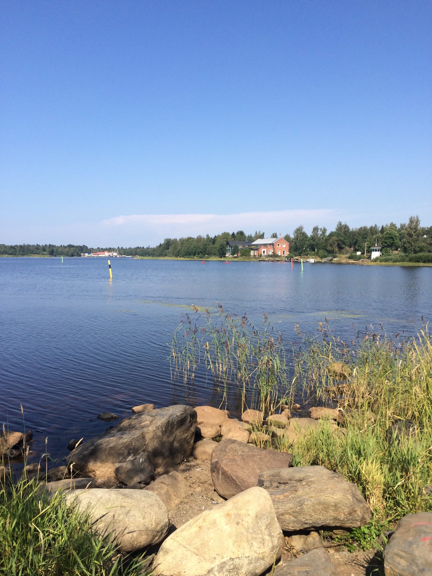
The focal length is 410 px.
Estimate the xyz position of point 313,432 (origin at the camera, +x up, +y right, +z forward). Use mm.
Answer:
(-2887, 1936, 8086)

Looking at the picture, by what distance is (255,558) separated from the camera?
492cm

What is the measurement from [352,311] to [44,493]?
1171 inches

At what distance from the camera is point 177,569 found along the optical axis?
188 inches

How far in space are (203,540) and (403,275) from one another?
247 ft

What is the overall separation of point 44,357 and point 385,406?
48.7 feet

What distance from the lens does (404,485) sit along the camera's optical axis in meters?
5.82

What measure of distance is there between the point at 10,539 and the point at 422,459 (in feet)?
18.8

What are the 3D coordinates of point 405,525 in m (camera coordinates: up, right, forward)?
(-2.72, 2.17, 4.64)

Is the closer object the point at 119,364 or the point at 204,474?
the point at 204,474

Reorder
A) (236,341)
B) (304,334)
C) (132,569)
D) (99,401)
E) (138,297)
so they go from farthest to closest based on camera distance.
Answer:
(138,297), (304,334), (236,341), (99,401), (132,569)

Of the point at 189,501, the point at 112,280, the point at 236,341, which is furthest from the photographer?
the point at 112,280

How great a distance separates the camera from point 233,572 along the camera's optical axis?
4805mm

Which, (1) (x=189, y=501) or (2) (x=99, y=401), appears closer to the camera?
(1) (x=189, y=501)

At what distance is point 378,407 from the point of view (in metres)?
10.1

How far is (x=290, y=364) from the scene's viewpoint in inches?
672

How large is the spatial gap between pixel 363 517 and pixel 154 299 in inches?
1364

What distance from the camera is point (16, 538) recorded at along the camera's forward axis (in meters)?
3.95

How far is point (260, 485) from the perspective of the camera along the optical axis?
20.7 ft

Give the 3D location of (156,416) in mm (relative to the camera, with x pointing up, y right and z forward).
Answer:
(-3077, -1422, 9680)

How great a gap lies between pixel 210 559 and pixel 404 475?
308cm

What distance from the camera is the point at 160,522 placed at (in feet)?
18.9

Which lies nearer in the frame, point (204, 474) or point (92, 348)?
point (204, 474)
